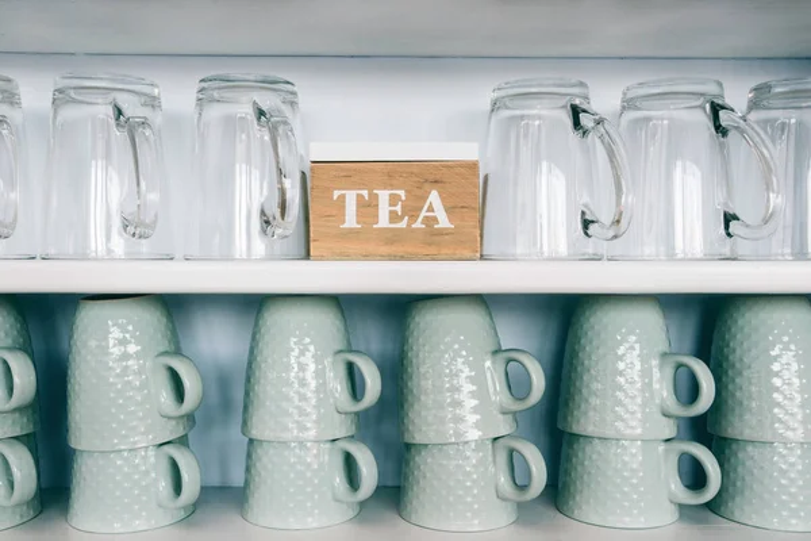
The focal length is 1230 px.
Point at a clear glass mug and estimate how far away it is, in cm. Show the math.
Position in the image: (248, 171)
Opposite edges: (246, 75), (249, 257)
Span in pixels = √((249 - 246)² + (257 - 75)²) = 182 px
Actual span ≈ 13.0 cm
Distance = focal length · actual span / span in pixels = 1230 · 13.0 / 182 = 87.9 cm
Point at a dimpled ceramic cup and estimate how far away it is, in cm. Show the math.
Position in the image: (629, 480)
Opposite edges: (558, 482), (719, 479)
Span in pixels = √((719 - 558)² + (482 - 479)²) = 161 px
Actual span ≈ 11.2 cm
Distance = focal length · actual span / span in pixels = 1230 · 11.2 / 161 = 85.6 cm
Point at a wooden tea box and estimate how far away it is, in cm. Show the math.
Position in the image: (394, 202)
Opposite edges: (311, 202), (477, 200)
Span in pixels = √((477 - 311)² + (202 - 200)²) = 166 px
Actual span ≈ 11.4 cm
Distance = focal length · actual span / span in pixels = 1230 · 11.4 / 166 = 84.5 cm
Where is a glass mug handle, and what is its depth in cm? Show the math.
Position in the image: (767, 167)
Opposite edges: (730, 106), (765, 237)
Span in pixels = √((765 - 730)² + (237 - 106)²) = 136 px
Actual span ≈ 9.0 cm
Distance = focal length · actual span / span in pixels = 1230 · 9.0 / 136 = 81.4 cm
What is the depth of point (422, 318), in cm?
86.3
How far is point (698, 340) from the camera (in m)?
0.980
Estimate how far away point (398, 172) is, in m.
0.841
